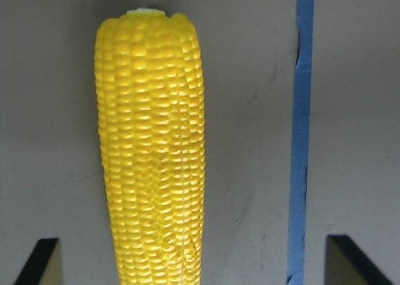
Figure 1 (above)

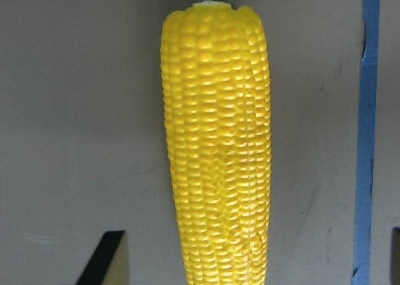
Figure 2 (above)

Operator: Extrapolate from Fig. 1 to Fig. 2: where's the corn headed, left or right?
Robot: Right.
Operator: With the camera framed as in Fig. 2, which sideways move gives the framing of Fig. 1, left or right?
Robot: Right.
